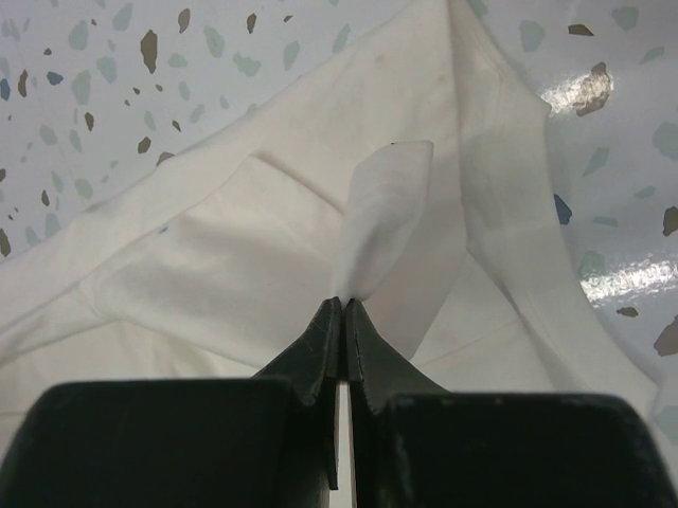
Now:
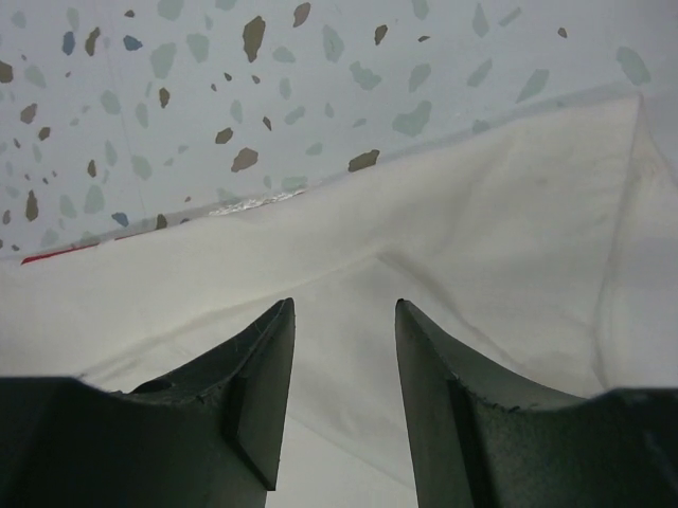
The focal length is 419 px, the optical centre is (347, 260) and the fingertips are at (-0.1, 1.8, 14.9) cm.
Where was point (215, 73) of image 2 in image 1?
[126, 90]
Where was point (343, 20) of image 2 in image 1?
[219, 17]
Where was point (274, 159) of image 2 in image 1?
[188, 156]
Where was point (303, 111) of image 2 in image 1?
[203, 108]
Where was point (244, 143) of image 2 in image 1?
[161, 148]
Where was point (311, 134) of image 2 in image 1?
[214, 128]
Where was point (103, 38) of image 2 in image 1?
[31, 79]
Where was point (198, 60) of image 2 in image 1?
[110, 81]
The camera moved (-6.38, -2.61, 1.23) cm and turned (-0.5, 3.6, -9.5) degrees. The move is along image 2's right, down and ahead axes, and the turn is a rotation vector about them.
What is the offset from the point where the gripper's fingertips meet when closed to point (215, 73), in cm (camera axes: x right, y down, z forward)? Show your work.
Same point in image 1: (126, 90)
Lens distortion: small
Corrected for the turn = (126, 90) rotated by (0.5, -3.6, 9.5) degrees = (123, 42)
Disparity in x = 123 - 215 = -92 px
Pixels from centre = 123 - 347 = -224 px
Depth = (focal length * move right - pixels from centre * move ahead) / disparity = (419 * (-6.38) - (-224) * 1.23) / (-92) = (-2673.22 - (-275.52)) / (-92) = -2397.7 / (-92) = 26.1 cm
Right of the camera: about -8.3 cm
Down from the camera: about -11.8 cm
Offset = (right, down, depth) - fingertips = (-8.3, -11.8, 26.1) - (-0.1, 1.8, 14.9) = (-8.2, -13.6, 11.2) cm
Between the fingers? no
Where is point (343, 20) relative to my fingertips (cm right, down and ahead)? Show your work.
Same point in image 1: (219, 17)
Lens distortion: small
Corrected for the turn = (219, 17) rotated by (0.5, -3.6, 9.5) degrees = (233, -13)
Disparity in x = 233 - 343 = -110 px
Pixels from centre = 233 - 347 = -114 px
Depth = (focal length * move right - pixels from centre * move ahead) / disparity = (419 * (-6.38) - (-114) * 1.23) / (-110) = (-2673.22 - (-140.22)) / (-110) = -2533 / (-110) = 23.0 cm
Right of the camera: about -0.2 cm
Down from the camera: about -13.4 cm
Offset = (right, down, depth) - fingertips = (-0.2, -13.4, 23.0) - (-0.1, 1.8, 14.9) = (-0.1, -15.2, 8.1) cm
Between the fingers? no
